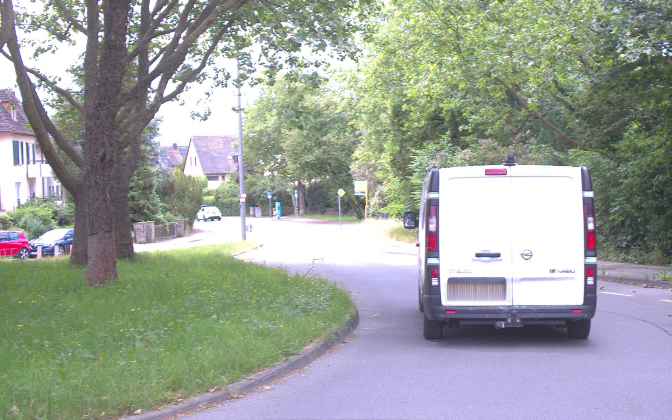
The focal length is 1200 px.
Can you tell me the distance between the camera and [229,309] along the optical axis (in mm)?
14540

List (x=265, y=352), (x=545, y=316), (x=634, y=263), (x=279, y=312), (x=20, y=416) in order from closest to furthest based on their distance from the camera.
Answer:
(x=20, y=416), (x=265, y=352), (x=545, y=316), (x=279, y=312), (x=634, y=263)

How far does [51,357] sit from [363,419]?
2975 mm

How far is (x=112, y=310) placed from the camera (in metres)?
14.4

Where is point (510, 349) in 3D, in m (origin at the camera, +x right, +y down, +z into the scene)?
(1.85, 1.49, 12.55)

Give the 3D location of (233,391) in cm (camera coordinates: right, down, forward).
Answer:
(-79, 145, 946)

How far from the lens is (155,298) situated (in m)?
15.8

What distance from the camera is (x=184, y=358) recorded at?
9705 mm

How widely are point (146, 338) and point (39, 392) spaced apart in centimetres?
367

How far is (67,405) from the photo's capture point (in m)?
7.87

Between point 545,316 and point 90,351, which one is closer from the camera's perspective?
point 90,351

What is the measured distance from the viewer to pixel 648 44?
2258 centimetres

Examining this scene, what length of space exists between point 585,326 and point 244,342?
3.75m

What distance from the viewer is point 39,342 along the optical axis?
10.7 metres

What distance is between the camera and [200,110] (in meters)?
32.9

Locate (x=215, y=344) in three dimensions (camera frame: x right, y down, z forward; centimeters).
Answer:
(-107, 126, 1090)

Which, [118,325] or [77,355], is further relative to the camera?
[118,325]

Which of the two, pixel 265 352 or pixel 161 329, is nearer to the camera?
pixel 265 352

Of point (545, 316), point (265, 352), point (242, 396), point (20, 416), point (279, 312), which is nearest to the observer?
point (20, 416)

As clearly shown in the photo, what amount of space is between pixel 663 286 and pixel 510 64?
1419 cm

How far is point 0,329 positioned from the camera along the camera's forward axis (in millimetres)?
11701

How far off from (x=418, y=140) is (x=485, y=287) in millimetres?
36661

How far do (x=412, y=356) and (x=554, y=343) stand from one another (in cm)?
184
